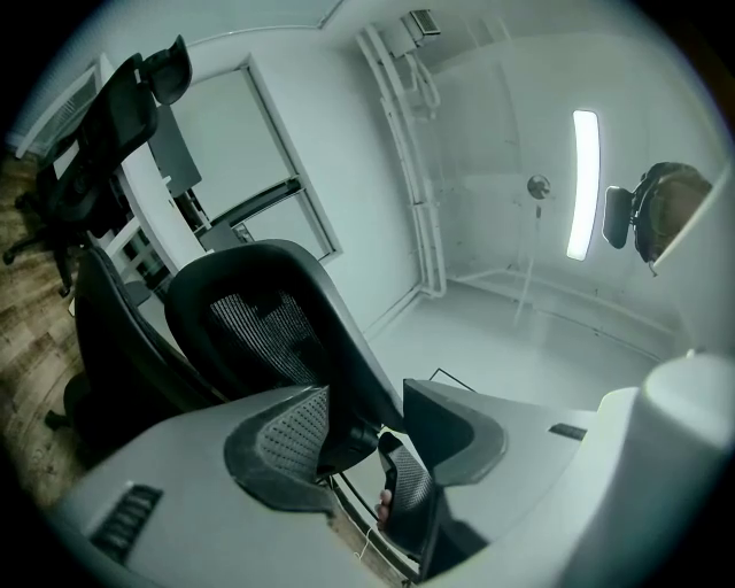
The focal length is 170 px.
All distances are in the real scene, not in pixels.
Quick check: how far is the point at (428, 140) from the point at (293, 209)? 1.70 m
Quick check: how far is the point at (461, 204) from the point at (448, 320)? 1.61 m
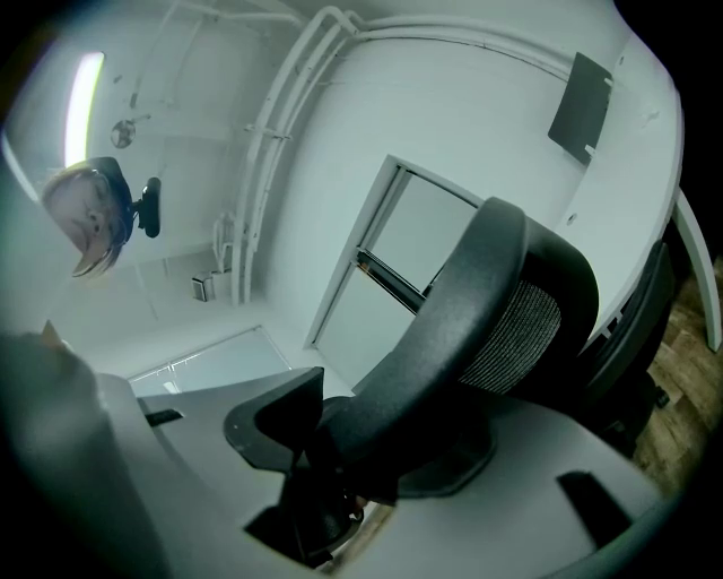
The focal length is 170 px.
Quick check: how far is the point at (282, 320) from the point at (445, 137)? 2.43 m
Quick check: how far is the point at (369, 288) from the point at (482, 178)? 1.07 m
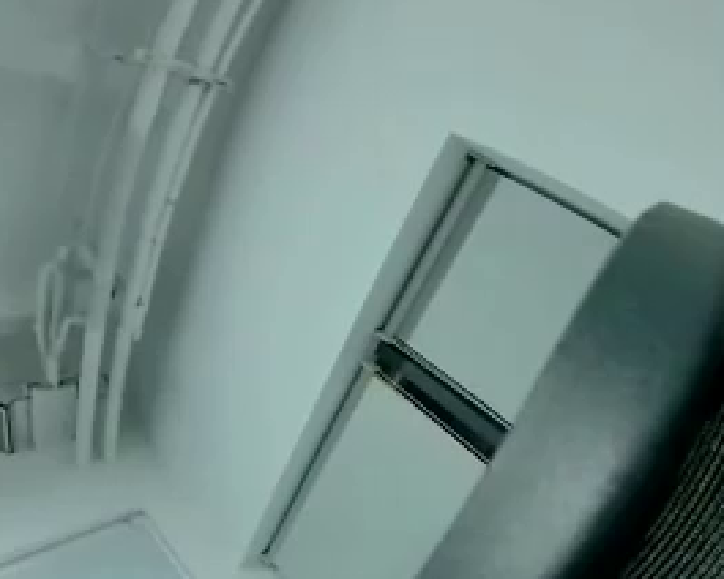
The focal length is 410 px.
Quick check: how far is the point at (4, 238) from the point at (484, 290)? 2.35 m
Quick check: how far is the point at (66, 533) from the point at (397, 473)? 1.67 m
